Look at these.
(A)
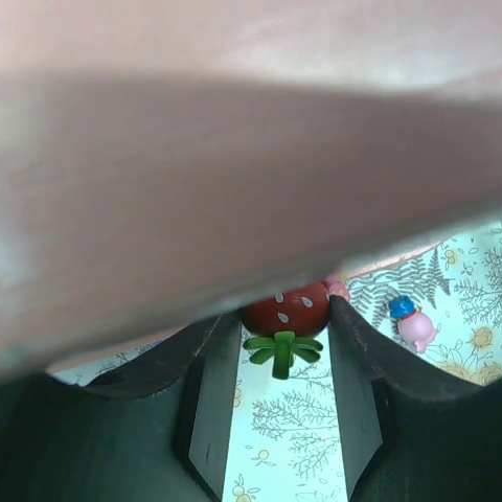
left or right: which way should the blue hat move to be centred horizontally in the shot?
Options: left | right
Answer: left
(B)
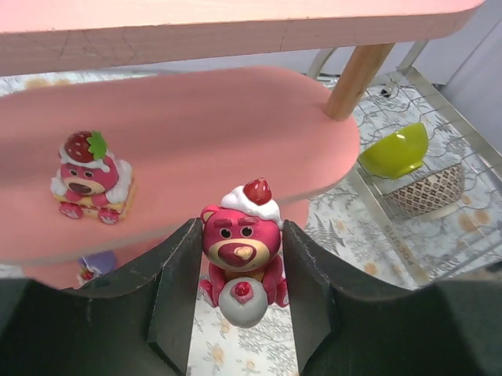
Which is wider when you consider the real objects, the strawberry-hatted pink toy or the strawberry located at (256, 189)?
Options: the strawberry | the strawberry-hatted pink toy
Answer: the strawberry-hatted pink toy
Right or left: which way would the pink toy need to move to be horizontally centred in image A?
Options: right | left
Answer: left
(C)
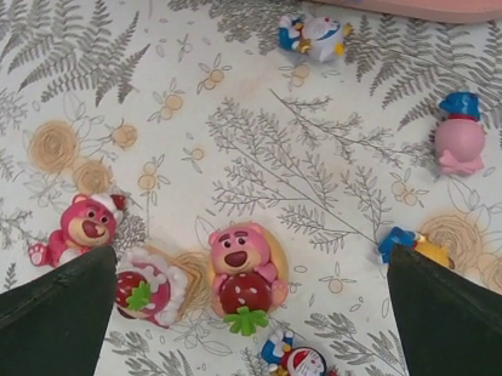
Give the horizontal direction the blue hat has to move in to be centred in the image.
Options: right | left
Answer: left
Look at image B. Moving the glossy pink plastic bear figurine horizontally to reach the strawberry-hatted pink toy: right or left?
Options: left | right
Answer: left
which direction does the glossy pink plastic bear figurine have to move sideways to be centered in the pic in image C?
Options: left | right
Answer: left
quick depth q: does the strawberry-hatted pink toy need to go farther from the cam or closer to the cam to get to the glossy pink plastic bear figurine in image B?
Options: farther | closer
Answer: closer
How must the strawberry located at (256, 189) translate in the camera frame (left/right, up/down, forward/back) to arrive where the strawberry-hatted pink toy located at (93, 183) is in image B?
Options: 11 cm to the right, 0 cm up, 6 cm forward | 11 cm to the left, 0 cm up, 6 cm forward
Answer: 11 cm to the left, 0 cm up, 6 cm forward
